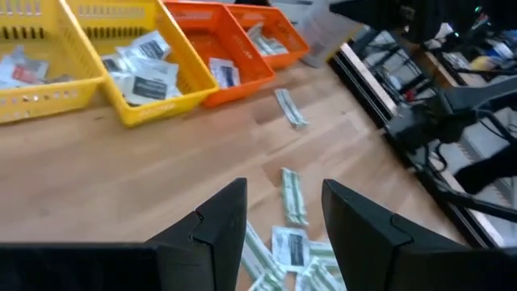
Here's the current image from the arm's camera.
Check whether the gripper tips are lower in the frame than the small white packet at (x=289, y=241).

nope

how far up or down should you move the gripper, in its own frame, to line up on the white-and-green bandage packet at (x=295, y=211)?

down: 14.9 cm

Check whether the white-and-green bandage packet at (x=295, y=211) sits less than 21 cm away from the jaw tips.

nope

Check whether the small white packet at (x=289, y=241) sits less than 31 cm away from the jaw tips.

yep

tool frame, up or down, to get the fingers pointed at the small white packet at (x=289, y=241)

down

